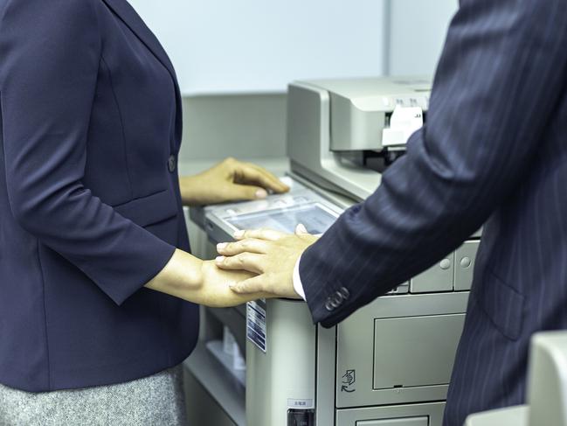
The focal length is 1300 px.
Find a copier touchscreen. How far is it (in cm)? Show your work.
Location: (287, 219)
Edge pixels: (227, 221), (335, 217)
Apparent size = sqrt((335 - 227)^2 + (221 - 217)^2) = 108 px
True size: about 17.5 cm
Distance = focal length * true size / apparent size = 1300 * 17.5 / 108 = 210.6 cm
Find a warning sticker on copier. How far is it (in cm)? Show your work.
Location: (257, 324)
Edge pixels: (255, 301), (260, 350)
Apparent size = sqrt((260 - 255)^2 + (350 - 301)^2) = 49 px
True size: about 7.3 cm
Distance = focal length * true size / apparent size = 1300 * 7.3 / 49 = 193.7 cm
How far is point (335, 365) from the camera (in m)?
1.905
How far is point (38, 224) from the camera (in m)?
1.720
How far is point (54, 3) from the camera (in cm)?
166.3
